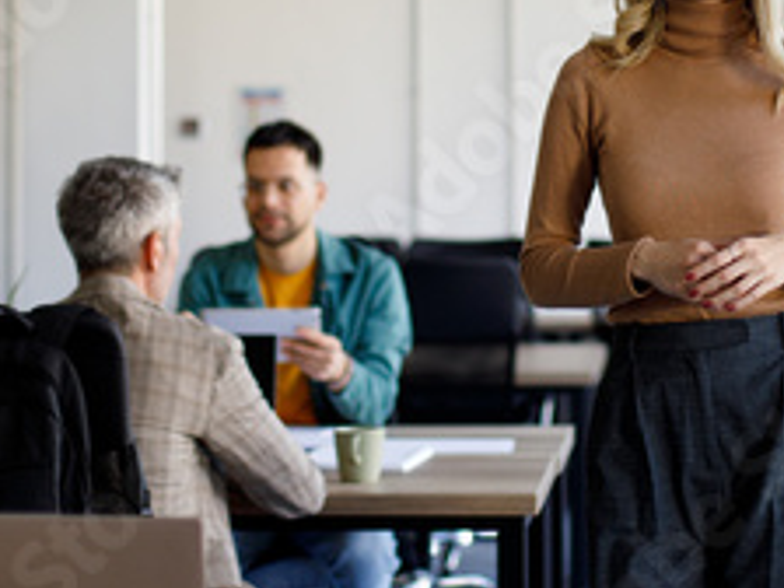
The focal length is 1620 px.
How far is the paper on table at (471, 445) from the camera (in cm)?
310.6
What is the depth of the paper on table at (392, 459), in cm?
298.5
